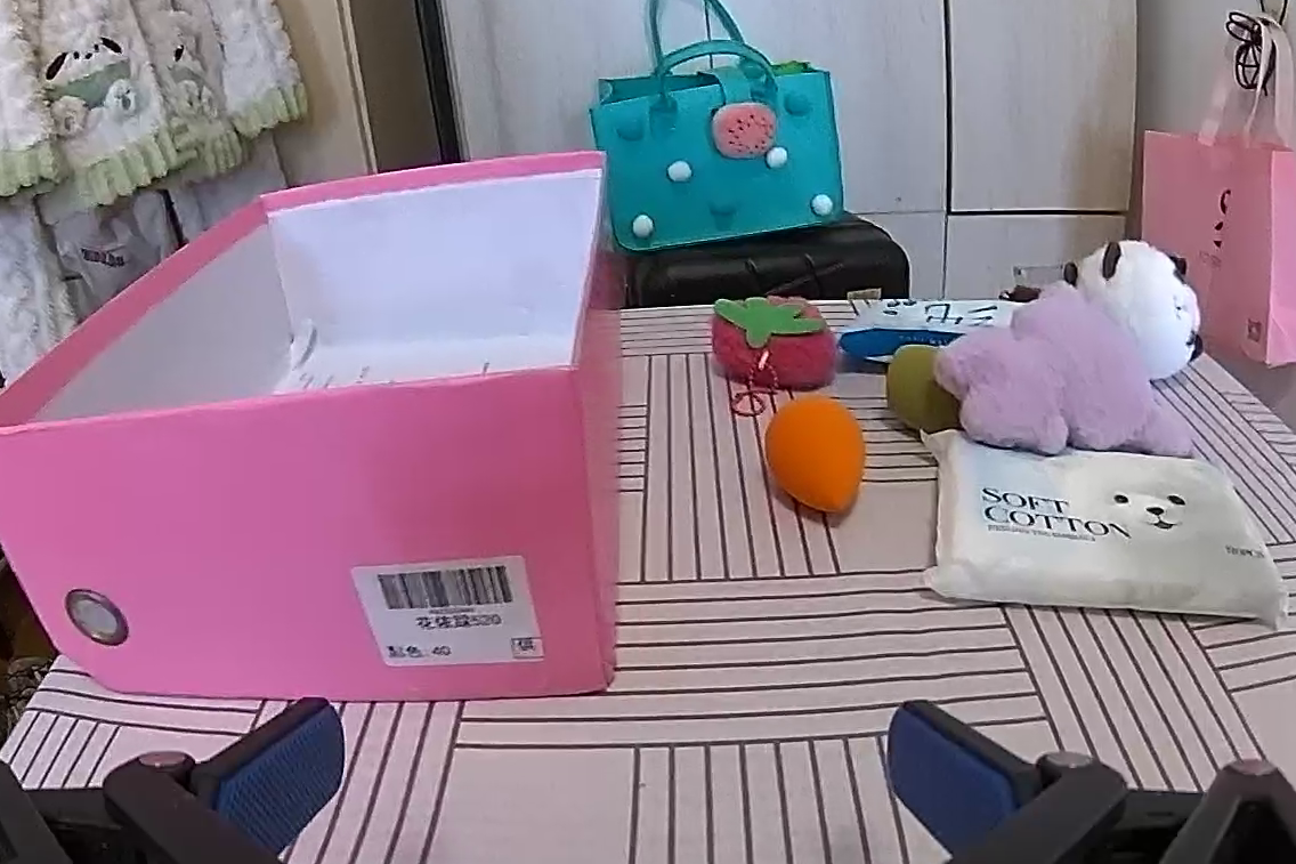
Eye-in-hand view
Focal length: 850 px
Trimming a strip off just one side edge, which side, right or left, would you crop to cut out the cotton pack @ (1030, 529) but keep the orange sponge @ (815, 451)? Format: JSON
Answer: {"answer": "right"}
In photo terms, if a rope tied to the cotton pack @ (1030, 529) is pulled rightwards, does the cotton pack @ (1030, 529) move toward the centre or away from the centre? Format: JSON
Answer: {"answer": "away from the centre"}
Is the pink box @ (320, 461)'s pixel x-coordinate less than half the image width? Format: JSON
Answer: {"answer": "yes"}
